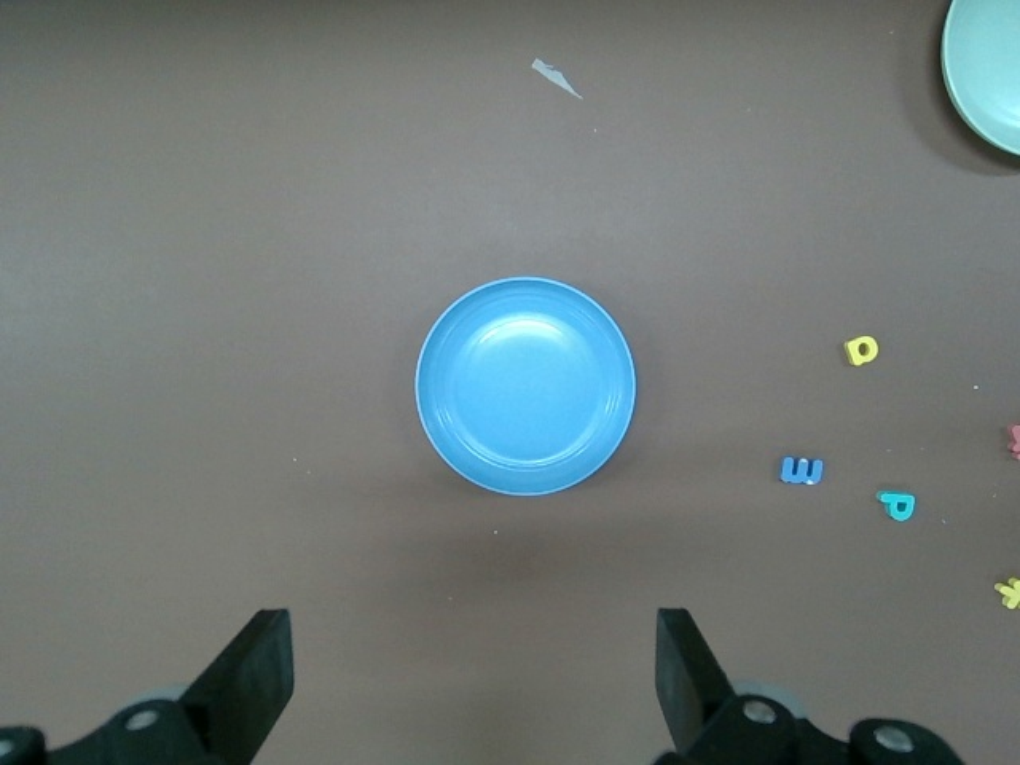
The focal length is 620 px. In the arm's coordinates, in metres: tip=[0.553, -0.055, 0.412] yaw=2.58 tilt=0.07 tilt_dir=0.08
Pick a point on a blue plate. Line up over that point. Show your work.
Blue plate: pixel (526, 386)
Spot straight below the gripper: (528, 399)
Error right in the picture: about 0.000 m
Error up in the picture: about 0.012 m
Picture right, in the arm's axes = (cos(yaw), sin(yaw)) = (cos(2.58), sin(2.58)) = (-0.846, 0.533)
Picture up, in the arm's axes = (-sin(yaw), cos(yaw)) = (-0.533, -0.846)
Move = error right * picture right + error up * picture up = 0.000 * (-0.846, 0.533) + 0.012 * (-0.533, -0.846) = (-0.006, -0.010) m
Goal = tip + move = (0.553, -0.055) + (-0.006, -0.010) = (0.547, -0.065) m
Distance to move = sqrt((-0.006)^2 + (-0.010)^2) = 0.012 m
Lined up to begin with (within 0.02 m)? 0.012 < 0.02, so yes
